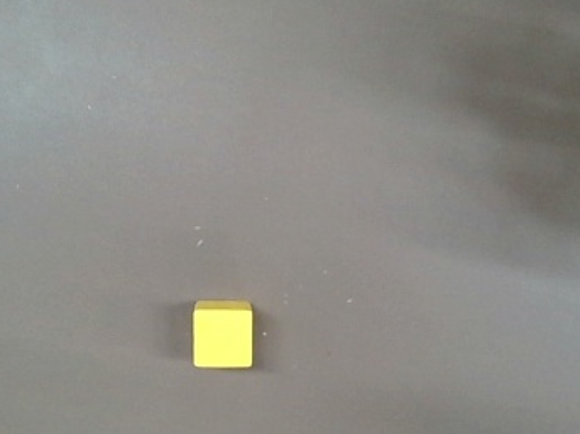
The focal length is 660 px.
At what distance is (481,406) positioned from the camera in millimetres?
619

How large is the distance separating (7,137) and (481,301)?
458mm

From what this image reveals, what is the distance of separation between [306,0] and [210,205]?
0.663ft

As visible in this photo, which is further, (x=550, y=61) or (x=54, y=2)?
(x=550, y=61)

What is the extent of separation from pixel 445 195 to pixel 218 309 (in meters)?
0.23

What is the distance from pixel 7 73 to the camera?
57.6 cm

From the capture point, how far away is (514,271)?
2.029ft

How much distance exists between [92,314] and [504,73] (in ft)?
1.43

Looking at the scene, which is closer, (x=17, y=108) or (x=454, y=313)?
(x=17, y=108)

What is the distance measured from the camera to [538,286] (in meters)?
0.62

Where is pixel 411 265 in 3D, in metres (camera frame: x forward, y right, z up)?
(0.610, 0.112, -0.046)

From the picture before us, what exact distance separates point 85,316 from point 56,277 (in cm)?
4.4

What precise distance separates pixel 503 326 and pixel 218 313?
10.65 inches

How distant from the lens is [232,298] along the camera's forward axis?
59.8 centimetres

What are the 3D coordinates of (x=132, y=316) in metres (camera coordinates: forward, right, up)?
(0.590, -0.145, -0.092)

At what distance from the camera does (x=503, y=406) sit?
0.62 metres

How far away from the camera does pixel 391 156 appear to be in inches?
23.88

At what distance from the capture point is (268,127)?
597 millimetres

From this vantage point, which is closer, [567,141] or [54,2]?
[54,2]

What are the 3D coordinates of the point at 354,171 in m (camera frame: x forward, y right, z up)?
(0.604, 0.058, 0.041)

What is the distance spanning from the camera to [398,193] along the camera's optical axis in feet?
1.99
